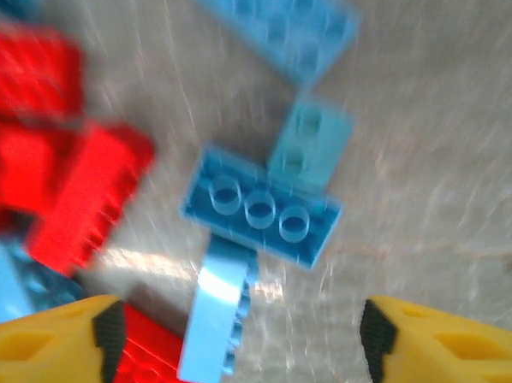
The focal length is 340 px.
Viewed from the camera, which direction does the red lego @ (110, 162) move if it trades places with the outer blue brick @ (229, 270): right or left?

right

The outer blue brick @ (229, 270) is not as close as the light blue brick @ (315, 135) to which side edge of the photo, left or right?

right

Filling the blank in 'the light blue brick @ (315, 135) is to the ___ of the red lego @ (110, 162)', which word makes it true, right or left?

right

